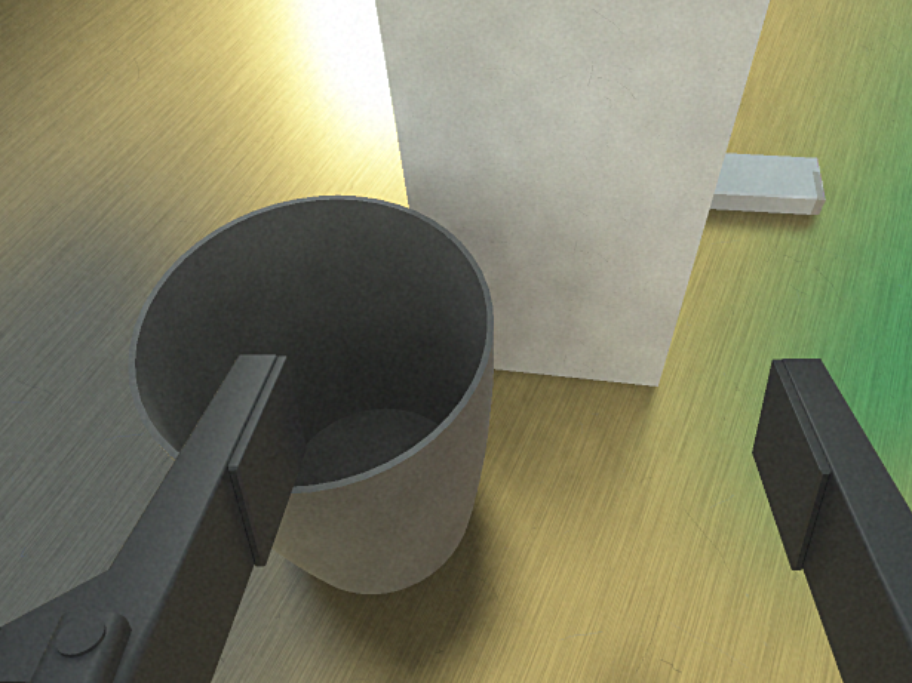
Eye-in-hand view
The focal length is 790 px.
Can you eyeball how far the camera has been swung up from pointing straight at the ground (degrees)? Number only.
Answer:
34
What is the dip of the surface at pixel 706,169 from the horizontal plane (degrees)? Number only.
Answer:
90
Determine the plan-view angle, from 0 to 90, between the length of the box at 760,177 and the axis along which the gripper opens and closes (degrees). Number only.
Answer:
4
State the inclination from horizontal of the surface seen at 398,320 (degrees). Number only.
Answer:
85
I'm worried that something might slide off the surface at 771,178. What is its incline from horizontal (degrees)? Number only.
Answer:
0
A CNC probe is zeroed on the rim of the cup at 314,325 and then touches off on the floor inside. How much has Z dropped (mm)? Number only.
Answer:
85
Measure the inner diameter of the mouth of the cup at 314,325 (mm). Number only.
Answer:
70
